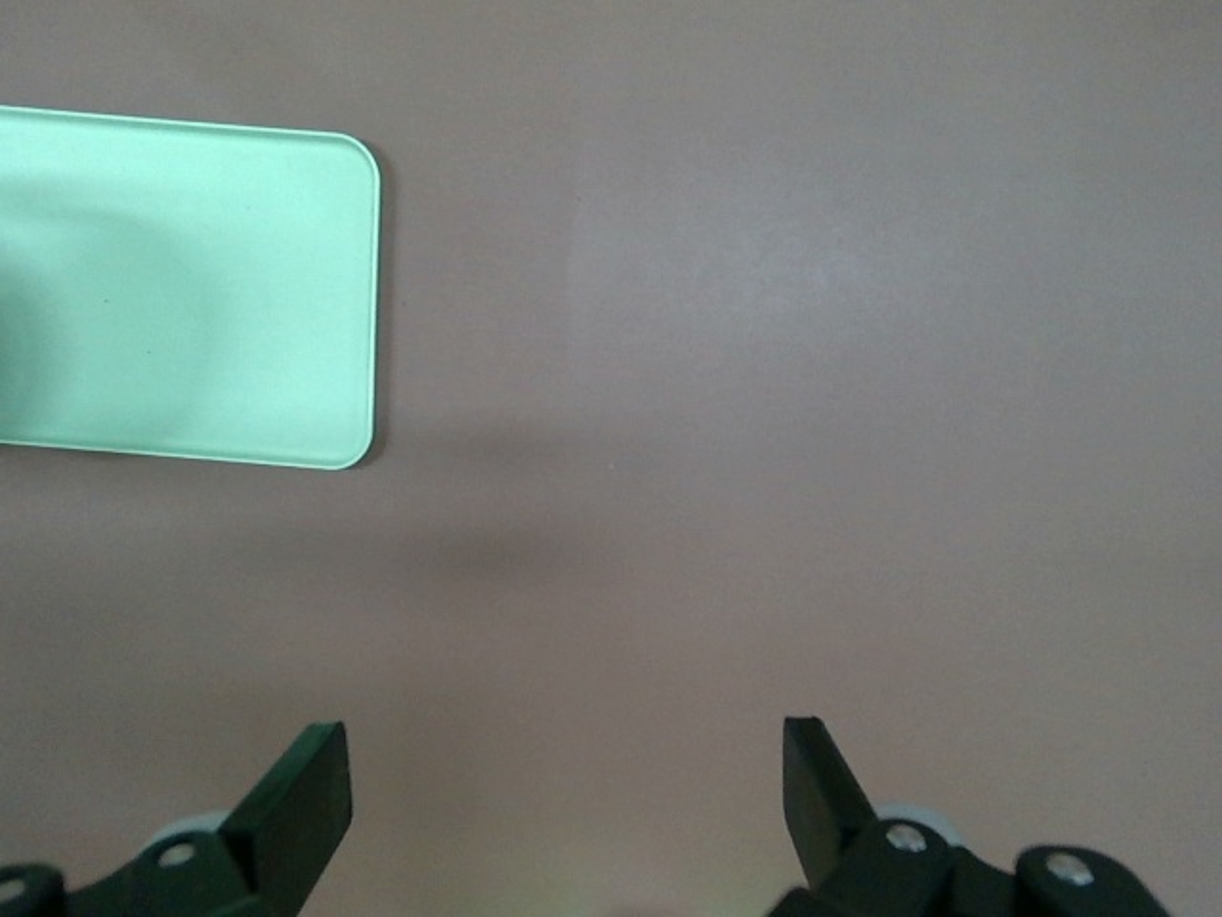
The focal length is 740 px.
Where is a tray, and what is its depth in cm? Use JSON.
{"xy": [188, 266], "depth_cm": 59.1}
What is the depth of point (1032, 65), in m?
0.554
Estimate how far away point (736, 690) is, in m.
0.646
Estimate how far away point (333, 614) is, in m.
0.644
